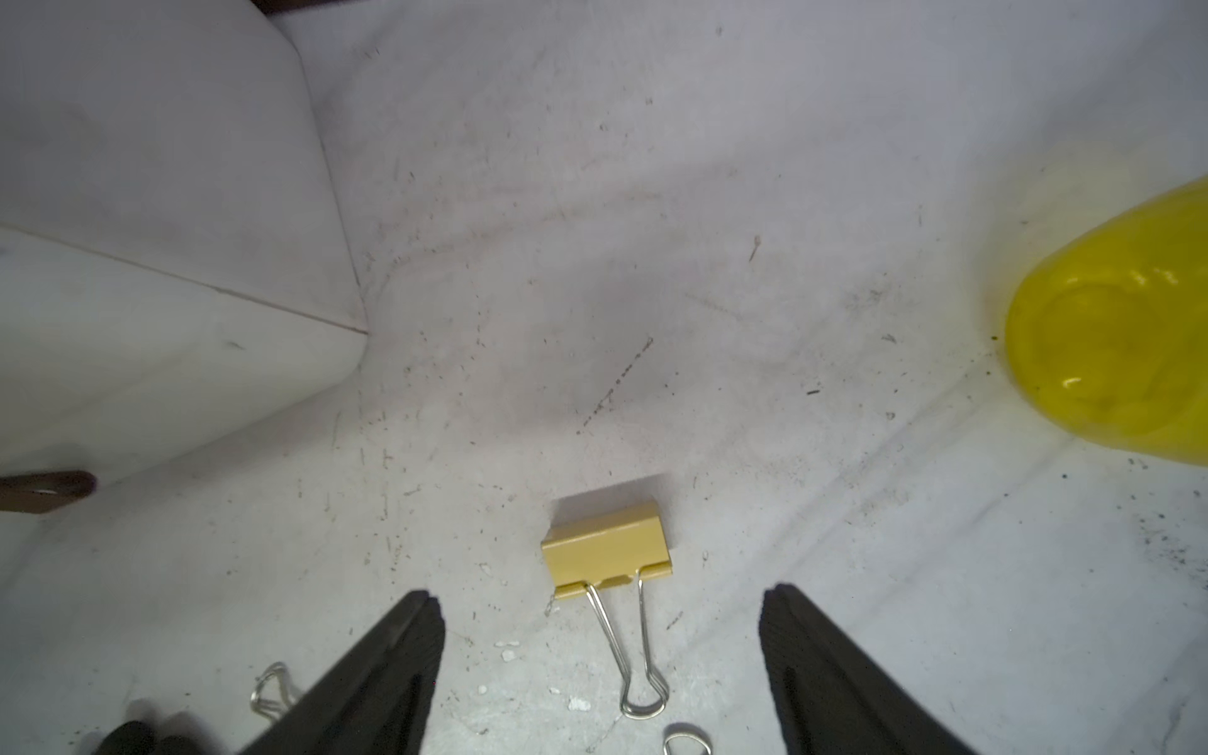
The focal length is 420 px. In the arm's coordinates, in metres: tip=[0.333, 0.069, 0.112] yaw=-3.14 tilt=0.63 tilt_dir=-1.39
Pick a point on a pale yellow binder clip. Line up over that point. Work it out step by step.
Pale yellow binder clip: pixel (608, 547)
Spot straight below the gripper: (623, 531)
Gap right in the picture: about -0.007 m
Gap up in the picture: about -0.007 m
Picture right, in the arm's axes = (cos(yaw), sin(yaw)) = (cos(-3.14), sin(-3.14)) = (-1.000, -0.002)
Picture up, in the arm's axes = (-sin(yaw), cos(yaw)) = (0.002, -1.000)
Move = gap right * picture right + gap up * picture up = -0.007 * (-1.000, -0.002) + (-0.007) * (0.002, -1.000) = (0.007, 0.007) m
Goal = tip + move = (0.333, 0.069) + (0.007, 0.007) = (0.340, 0.076) m
Length of the move = sqrt(0.007^2 + 0.007^2) = 0.010 m
Lined up to begin with (within 0.02 m)? 0.010 < 0.02, so yes
